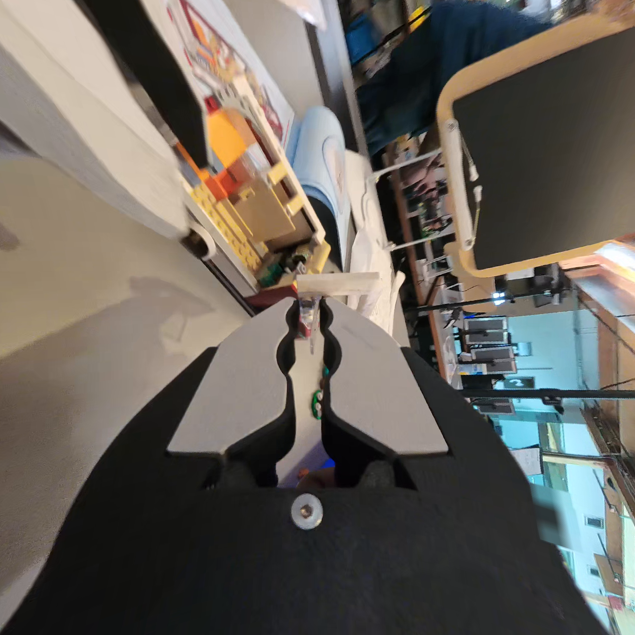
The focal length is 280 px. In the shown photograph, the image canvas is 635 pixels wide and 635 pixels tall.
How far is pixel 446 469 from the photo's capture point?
0.199 ft

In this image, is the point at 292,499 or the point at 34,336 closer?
the point at 292,499

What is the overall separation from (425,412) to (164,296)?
0.556ft

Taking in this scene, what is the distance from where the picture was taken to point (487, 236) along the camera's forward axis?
1.667 ft

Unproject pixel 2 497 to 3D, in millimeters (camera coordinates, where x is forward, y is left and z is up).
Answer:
(109, 127, -73)

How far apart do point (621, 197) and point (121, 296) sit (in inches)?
27.65

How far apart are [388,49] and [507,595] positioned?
15.802 feet

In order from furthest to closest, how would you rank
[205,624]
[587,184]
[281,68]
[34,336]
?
[587,184], [281,68], [34,336], [205,624]

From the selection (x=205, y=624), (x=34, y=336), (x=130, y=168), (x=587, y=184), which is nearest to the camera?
(x=205, y=624)

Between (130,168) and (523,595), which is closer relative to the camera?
(523,595)

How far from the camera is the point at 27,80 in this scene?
4.6 centimetres

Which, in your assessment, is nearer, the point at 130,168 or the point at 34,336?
the point at 130,168

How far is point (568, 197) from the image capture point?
470 mm

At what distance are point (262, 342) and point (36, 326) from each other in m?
0.113

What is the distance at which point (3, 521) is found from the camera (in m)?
0.108

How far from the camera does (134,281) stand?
0.163 metres

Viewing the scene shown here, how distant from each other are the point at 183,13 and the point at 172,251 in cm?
19.2

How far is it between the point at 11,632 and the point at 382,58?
4.704m

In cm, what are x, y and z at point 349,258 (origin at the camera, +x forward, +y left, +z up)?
(44.5, -4.9, 9.3)

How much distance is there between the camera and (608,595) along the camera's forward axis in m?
4.929

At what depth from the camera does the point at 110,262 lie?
0.154 metres

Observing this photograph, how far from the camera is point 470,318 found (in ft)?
8.128

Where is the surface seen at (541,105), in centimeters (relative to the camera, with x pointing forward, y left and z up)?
(44.1, -34.5, 32.6)
